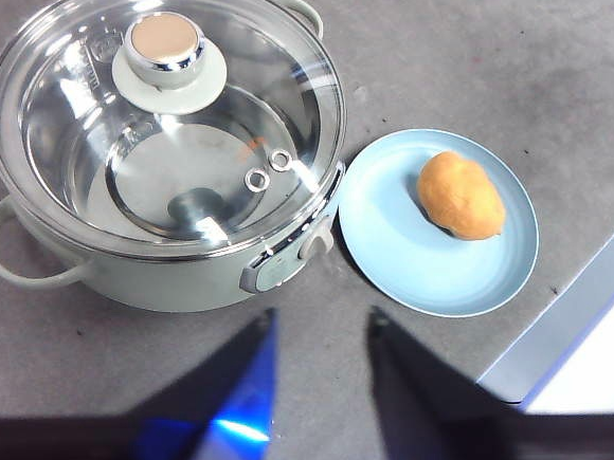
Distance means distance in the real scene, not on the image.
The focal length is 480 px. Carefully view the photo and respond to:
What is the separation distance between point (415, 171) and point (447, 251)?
0.091 m

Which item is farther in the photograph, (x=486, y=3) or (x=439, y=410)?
(x=486, y=3)

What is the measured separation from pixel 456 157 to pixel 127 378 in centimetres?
34.8

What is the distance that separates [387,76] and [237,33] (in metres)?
0.219

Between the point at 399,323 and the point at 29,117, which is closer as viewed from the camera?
the point at 29,117

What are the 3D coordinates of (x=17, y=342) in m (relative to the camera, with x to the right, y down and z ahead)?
(-0.234, 0.091, 0.399)

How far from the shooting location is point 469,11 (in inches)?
24.23

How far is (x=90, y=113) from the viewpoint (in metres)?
0.391

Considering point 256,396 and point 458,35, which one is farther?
point 458,35

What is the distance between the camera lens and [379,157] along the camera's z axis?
0.496 meters

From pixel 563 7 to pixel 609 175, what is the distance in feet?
0.858

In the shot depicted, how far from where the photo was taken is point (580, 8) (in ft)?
2.111

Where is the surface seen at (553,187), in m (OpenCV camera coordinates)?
(0.268, -0.046, 0.518)

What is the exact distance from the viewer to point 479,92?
562 millimetres

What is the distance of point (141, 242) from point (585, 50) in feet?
1.993

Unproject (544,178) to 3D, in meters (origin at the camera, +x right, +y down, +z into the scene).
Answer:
(0.261, -0.057, 0.522)

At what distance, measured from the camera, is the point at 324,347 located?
0.424 m

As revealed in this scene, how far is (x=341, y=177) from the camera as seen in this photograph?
35.9 cm

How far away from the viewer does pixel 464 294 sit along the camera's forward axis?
45.0 centimetres

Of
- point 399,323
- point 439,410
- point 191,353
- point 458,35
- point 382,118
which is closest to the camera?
point 439,410

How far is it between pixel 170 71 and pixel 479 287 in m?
0.331

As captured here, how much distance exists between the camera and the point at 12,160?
311mm

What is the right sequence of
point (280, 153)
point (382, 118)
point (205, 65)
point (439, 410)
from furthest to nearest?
1. point (382, 118)
2. point (280, 153)
3. point (205, 65)
4. point (439, 410)
